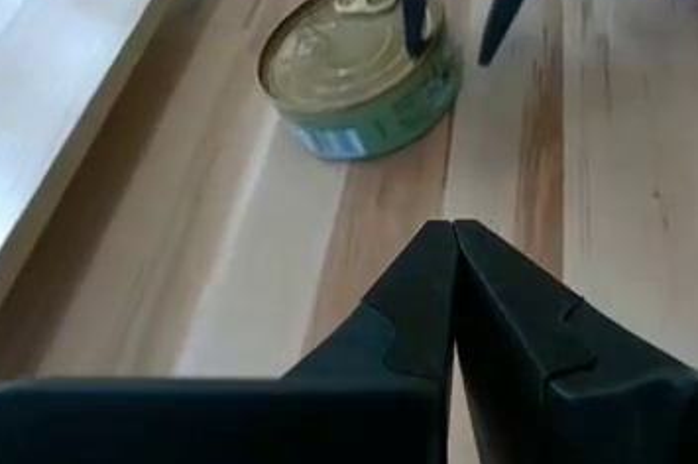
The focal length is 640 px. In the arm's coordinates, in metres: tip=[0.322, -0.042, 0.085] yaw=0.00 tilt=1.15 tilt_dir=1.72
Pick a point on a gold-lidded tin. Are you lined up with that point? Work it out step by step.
Gold-lidded tin: at (352, 73)
Where the gripper would land if lowered vertically: (549, 442)
Error right in the image ≈ -0.051 m
Error up in the image ≈ 0.135 m
Image right, in the arm's axes = (cos(yaw), sin(yaw)) = (cos(0.00), sin(0.00)) = (1.000, 0.000)
Image up, in the arm's axes = (-sin(yaw), cos(yaw)) = (0.000, 1.000)
Move = error right · image right + error up · image up = -0.051 · (1.000, 0.000) + 0.135 · (0.000, 1.000) = (-0.051, 0.135) m
Goal = tip + move = (0.322, -0.042) + (-0.051, 0.135) = (0.271, 0.093) m
Length of the move = √((-0.051)² + 0.135²) = 0.144 m
Lined up (within 0.02 m)? 0.144 ≥ 0.02, so no
